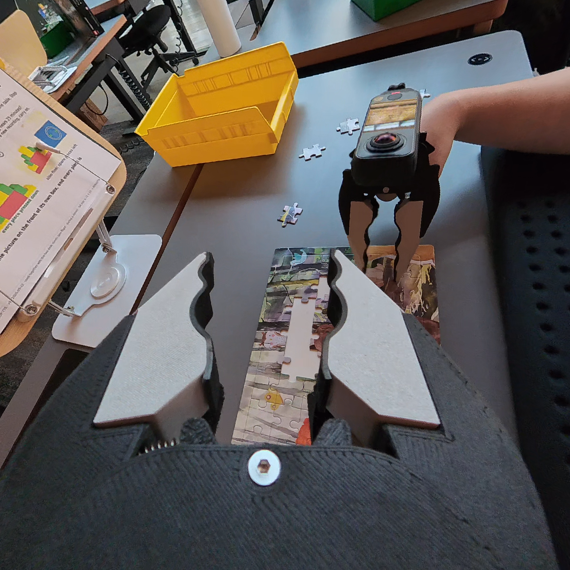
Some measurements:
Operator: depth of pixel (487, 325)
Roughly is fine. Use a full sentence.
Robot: Measured from the camera, pixel (487, 325) is 30cm away.
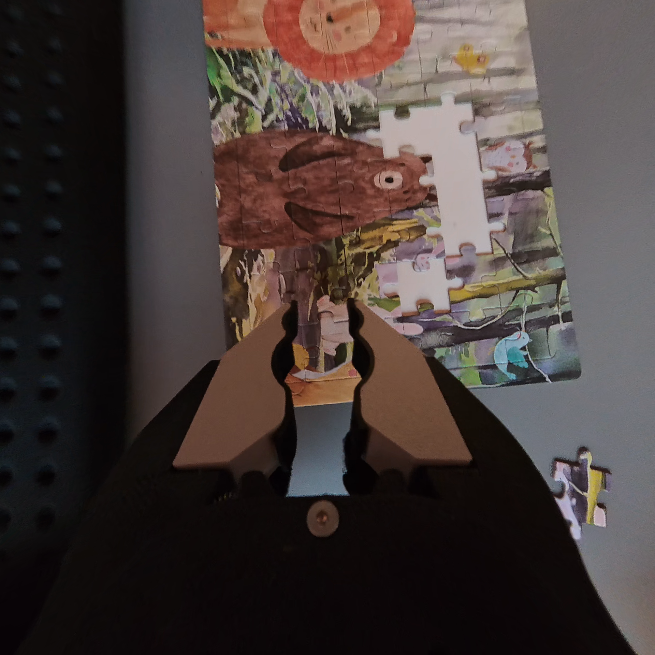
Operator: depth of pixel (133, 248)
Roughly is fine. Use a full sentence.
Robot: Measured from the camera, pixel (133, 248) is 17cm away.
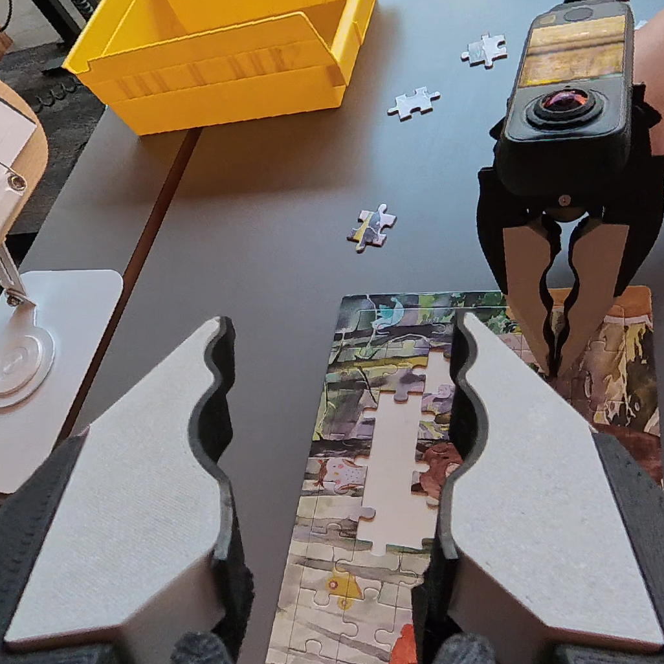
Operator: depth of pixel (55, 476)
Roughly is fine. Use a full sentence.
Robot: Measured from the camera, pixel (55, 476) is 8cm away.
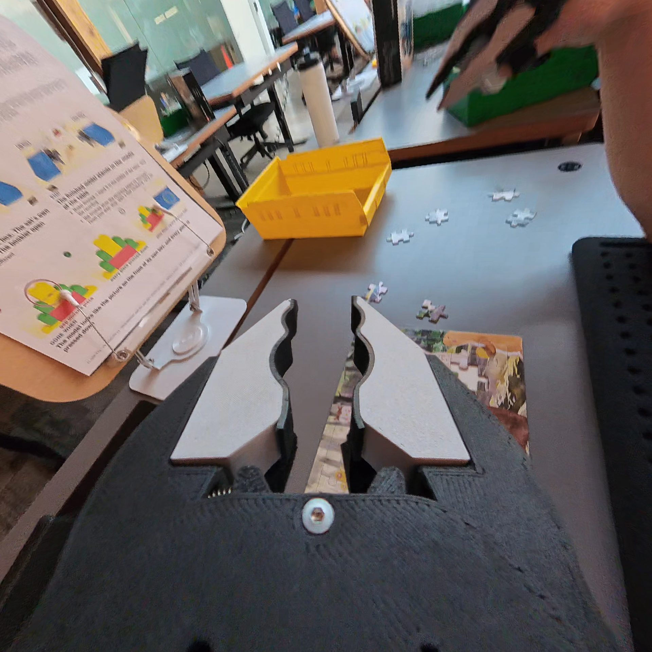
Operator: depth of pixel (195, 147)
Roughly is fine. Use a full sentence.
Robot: Measured from the camera, pixel (195, 147) is 171cm away.
